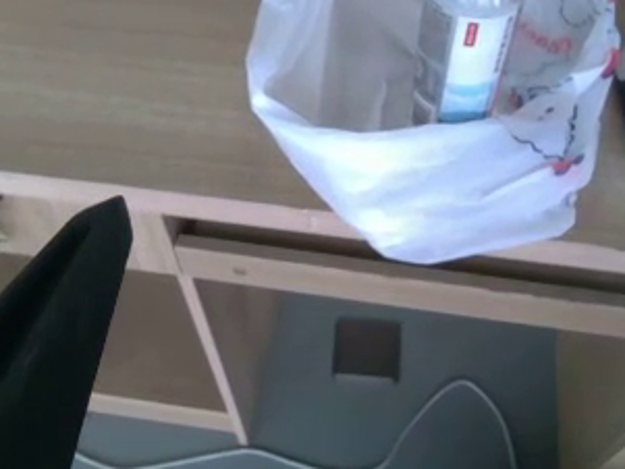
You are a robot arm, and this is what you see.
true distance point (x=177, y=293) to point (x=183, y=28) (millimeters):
562
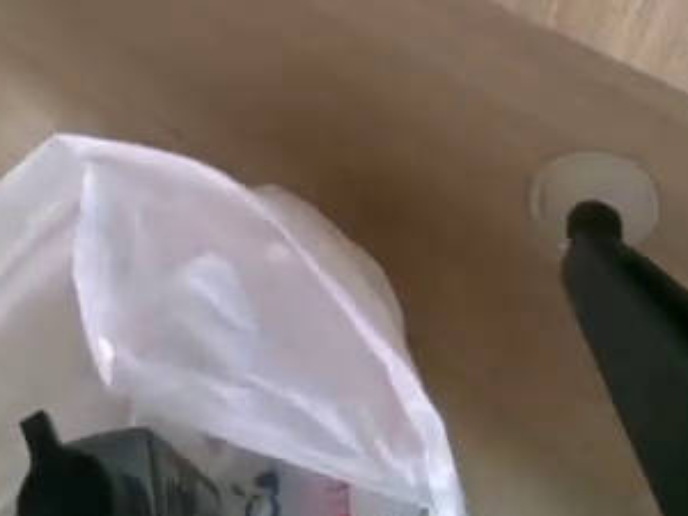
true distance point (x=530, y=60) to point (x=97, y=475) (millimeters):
342
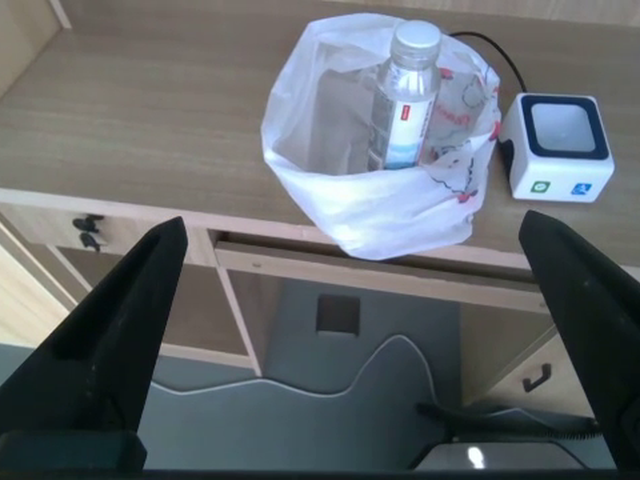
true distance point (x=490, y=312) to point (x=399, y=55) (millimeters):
731
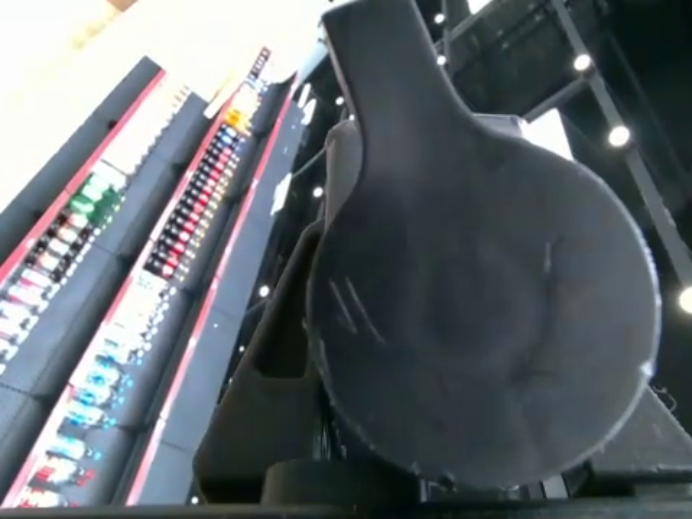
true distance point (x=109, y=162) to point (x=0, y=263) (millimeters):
746
